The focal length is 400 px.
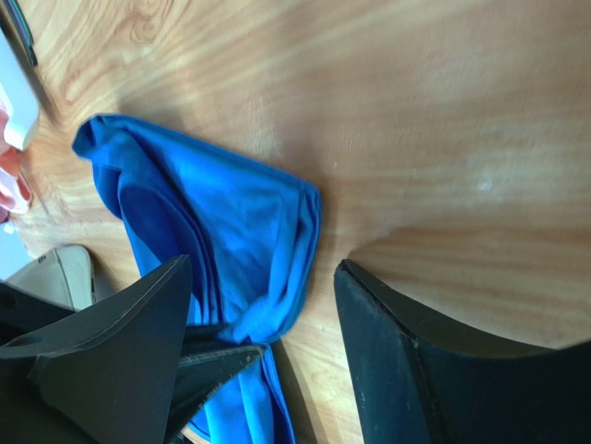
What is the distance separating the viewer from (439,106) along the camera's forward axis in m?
0.106

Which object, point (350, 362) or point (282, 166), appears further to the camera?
point (282, 166)

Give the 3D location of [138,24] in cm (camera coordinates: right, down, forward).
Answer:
(-7.4, -9.2, 18.0)

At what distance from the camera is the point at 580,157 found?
0.090 m

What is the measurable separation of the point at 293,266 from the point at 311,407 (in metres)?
0.098

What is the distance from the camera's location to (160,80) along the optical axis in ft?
0.610

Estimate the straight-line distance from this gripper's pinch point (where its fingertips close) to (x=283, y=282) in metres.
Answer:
0.019

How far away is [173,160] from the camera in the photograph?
189 mm

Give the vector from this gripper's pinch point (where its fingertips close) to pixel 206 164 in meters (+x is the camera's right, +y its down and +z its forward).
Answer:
(-0.028, -0.042, 0.026)

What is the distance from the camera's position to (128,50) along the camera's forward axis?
0.639 feet

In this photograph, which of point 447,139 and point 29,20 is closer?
point 447,139

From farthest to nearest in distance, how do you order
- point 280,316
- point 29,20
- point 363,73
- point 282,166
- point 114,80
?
point 29,20
point 114,80
point 280,316
point 282,166
point 363,73

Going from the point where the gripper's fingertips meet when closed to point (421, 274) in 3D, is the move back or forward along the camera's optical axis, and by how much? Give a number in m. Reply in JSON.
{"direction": "back", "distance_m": 0.018}

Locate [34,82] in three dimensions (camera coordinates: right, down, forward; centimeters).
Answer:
(-21.4, -11.5, 30.8)

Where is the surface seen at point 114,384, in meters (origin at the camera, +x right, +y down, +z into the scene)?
(-0.035, 0.031, 0.074)

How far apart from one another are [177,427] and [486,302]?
0.145 metres

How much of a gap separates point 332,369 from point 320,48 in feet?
0.454

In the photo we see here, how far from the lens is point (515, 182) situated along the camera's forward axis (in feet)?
0.332

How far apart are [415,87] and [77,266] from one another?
0.404 metres

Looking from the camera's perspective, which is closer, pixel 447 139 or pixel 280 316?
pixel 447 139

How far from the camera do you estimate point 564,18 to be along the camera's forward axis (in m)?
0.083

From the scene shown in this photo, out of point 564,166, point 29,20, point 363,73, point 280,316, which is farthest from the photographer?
point 29,20

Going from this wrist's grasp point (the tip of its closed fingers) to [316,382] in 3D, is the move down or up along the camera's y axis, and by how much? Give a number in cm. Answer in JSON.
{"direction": "down", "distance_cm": 6.3}

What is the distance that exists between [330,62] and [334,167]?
0.034 meters

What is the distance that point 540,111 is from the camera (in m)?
0.092

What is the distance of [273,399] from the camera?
0.216 meters
